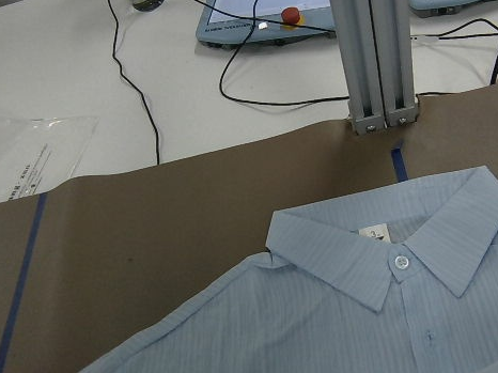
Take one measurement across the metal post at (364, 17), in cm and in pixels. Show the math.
True size ≈ 6.0 cm
Endpoints: (334, 23), (407, 10)
Size in pixels = sqrt((407 - 334)^2 + (23 - 10)^2) = 74 px
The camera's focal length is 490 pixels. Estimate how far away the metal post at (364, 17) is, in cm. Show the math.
Distance = focal length * true size / size in pixels = 490 * 6.0 / 74 = 39.7 cm
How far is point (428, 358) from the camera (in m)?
0.371
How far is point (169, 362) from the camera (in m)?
0.416
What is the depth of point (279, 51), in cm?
80.0
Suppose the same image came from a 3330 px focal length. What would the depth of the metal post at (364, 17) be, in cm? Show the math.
Distance = focal length * true size / size in pixels = 3330 * 6.0 / 74 = 270.0 cm
